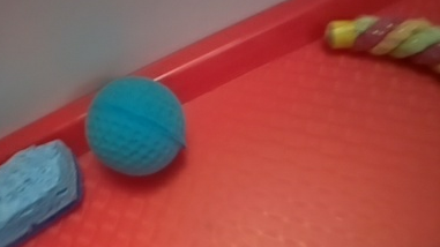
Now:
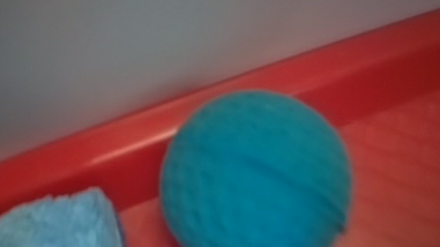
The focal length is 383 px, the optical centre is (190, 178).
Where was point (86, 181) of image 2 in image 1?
[51, 137]
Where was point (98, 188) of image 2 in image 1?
[60, 140]
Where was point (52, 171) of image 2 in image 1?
[35, 134]
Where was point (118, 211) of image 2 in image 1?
[76, 156]
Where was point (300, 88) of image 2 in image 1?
[171, 71]
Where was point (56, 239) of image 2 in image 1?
[37, 164]
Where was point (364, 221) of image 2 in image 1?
[217, 144]
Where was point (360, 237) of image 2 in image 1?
[214, 153]
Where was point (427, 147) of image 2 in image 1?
[261, 96]
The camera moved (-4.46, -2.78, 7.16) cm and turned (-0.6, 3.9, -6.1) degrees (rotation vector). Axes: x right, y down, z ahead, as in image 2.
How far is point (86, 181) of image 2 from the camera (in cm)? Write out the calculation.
Same point in image 1: (51, 137)
Lens distortion: small
With the camera's turn undone = (51, 137) rotated by (0.6, -3.9, 6.1) degrees = (26, 115)
Shift in y = 115 - 181 = -66 px
Pixels from centre = 115 - 178 = -63 px
Depth = (focal length × move down - pixels from centre × move ahead) / shift = (383 × (-2.78) - (-63) × 7.16) / (-66) = (-1064.74 - (-451.08)) / (-66) = -613.66 / (-66) = 9.3 cm
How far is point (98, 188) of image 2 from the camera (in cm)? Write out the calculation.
Same point in image 1: (60, 140)
Lens distortion: small
With the camera's turn undone = (60, 140) rotated by (0.6, -3.9, 6.1) degrees = (35, 120)
Shift in y = 120 - 188 = -68 px
Pixels from centre = 120 - 178 = -58 px
Depth = (focal length × move down - pixels from centre × move ahead) / shift = (383 × (-2.78) - (-58) × 7.16) / (-68) = (-1064.74 - (-415.28)) / (-68) = -649.46 / (-68) = 9.6 cm
